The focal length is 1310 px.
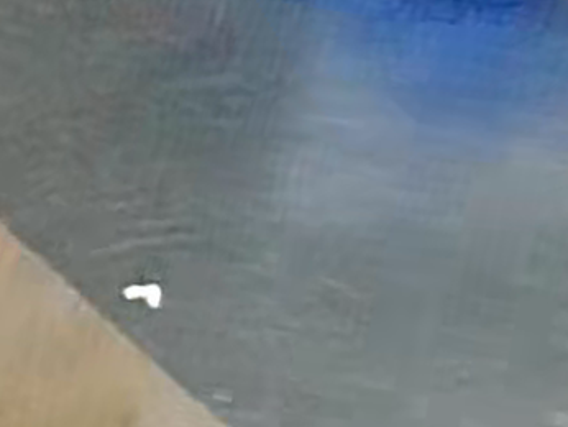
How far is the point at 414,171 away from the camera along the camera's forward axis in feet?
1.94

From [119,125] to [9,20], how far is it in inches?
4.11

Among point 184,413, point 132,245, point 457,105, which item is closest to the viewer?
point 184,413

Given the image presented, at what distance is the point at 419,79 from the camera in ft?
2.03

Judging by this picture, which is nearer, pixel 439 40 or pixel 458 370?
pixel 458 370

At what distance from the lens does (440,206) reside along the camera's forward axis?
22.74 inches

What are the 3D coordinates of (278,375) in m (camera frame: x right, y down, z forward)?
(-0.002, 0.063, 0.517)

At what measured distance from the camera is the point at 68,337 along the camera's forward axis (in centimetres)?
52.0

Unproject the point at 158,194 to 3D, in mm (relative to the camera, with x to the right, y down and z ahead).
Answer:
(-55, -8, 574)

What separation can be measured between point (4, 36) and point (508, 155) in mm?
256

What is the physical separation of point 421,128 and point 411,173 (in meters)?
0.03

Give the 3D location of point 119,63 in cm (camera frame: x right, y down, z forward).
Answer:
(-8.0, -7.3, 63.1)

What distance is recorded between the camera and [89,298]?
533mm

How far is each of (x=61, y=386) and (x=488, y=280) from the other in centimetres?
18.1

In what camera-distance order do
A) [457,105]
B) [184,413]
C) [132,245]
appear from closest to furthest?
[184,413] → [132,245] → [457,105]

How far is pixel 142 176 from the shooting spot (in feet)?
1.90

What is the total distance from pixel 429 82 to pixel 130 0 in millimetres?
158

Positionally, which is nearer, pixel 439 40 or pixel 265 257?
pixel 265 257

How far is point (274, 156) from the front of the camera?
0.59 m

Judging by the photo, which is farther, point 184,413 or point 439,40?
point 439,40

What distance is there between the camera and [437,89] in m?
0.62

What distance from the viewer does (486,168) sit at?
589 mm

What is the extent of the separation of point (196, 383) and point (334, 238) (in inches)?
3.77
